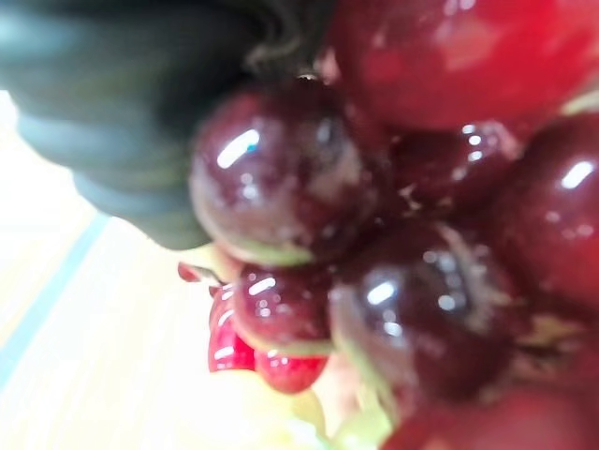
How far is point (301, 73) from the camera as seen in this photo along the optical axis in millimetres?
64

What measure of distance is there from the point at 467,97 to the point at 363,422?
89mm

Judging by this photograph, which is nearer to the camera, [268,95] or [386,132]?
[268,95]

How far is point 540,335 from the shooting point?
5.5cm

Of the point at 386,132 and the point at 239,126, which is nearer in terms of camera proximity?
the point at 239,126

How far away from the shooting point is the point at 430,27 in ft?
0.174

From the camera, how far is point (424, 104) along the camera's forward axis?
6.3cm

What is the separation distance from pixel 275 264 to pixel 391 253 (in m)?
0.024

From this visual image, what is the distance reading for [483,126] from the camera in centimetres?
6.4

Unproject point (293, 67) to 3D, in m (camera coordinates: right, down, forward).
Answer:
(0.002, -0.035, 0.061)

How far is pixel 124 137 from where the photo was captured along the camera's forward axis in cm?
5.0

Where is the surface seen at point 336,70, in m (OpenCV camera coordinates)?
(0.011, -0.038, 0.066)

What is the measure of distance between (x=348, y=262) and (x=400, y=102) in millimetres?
36

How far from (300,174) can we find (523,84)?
48 mm

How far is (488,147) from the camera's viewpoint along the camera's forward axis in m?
0.064

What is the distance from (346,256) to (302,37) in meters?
0.044

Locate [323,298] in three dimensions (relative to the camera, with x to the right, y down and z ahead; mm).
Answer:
(9, 13, 66)

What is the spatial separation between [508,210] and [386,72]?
0.037 m

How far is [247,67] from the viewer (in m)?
0.053

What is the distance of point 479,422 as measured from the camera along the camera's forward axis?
49 mm
